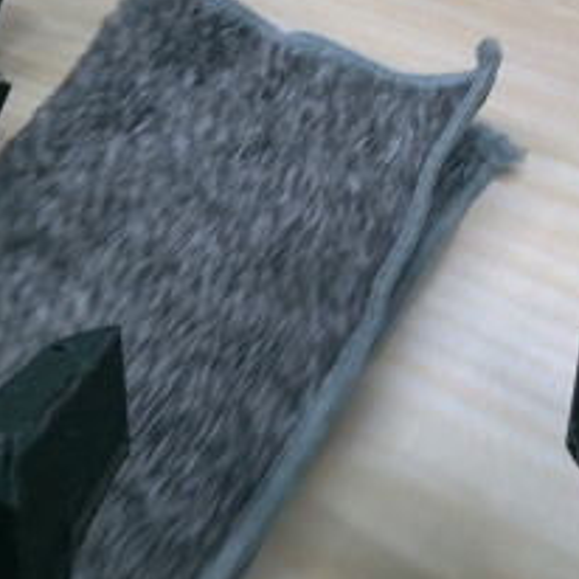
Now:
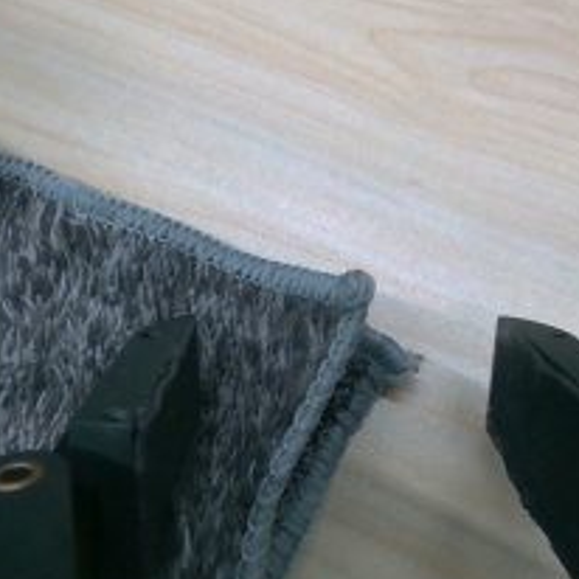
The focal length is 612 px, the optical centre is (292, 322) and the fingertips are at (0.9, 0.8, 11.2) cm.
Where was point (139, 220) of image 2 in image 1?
[338, 52]
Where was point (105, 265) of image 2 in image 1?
[314, 77]
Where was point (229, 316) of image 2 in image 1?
[395, 111]
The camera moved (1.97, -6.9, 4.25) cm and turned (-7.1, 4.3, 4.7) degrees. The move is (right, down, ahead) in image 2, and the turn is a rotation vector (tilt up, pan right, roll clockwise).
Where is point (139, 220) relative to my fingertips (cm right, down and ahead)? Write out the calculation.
In image 1: (338, 52)
Lens distortion: small
Without the rotation = (338, 52) rotated by (7.1, -4.3, -4.7) degrees = (267, -45)
Parallax in y = -45 - 220 = -265 px
Pixels from centre = -45 - 322 = -367 px
Depth = (focal length * move down - pixels from centre * move ahead) / parallax = (612 * (-6.9) - (-367) * 4.25) / (-265) = (-4222.8 - (-1559.75)) / (-265) = -2663.05 / (-265) = 10.0 cm
Right of the camera = (x - centre x) * depth / focal length = (139 - 292) * 10.0 / 612 = -2.5 cm
Down from the camera = (y - centre y) * depth / focal length = (220 - 322) * 10.0 / 612 = -1.7 cm
Offset = (right, down, depth) - fingertips = (-2.5, -1.7, 10.0) - (0.9, 0.8, 11.2) = (-3.4, -2.5, -1.2) cm
Would the fingertips close on that exact spot? no
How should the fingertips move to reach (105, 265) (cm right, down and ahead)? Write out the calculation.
In image 1: (314, 77)
Lens distortion: small
Without the rotation = (314, 77) rotated by (7.1, -4.3, -4.7) degrees = (243, -16)
Parallax in y = -16 - 265 = -281 px
Pixels from centre = -16 - 322 = -338 px
Depth = (focal length * move down - pixels from centre * move ahead) / parallax = (612 * (-6.9) - (-338) * 4.25) / (-281) = (-4222.8 - (-1436.5)) / (-281) = -2786.3 / (-281) = 9.9 cm
Right of the camera = (x - centre x) * depth / focal length = (105 - 292) * 9.9 / 612 = -3.0 cm
Down from the camera = (y - centre y) * depth / focal length = (265 - 322) * 9.9 / 612 = -0.9 cm
Offset = (right, down, depth) - fingertips = (-3.0, -0.9, 9.9) - (0.9, 0.8, 11.2) = (-3.9, -1.7, -1.3) cm
Would the fingertips close on that exact spot? no
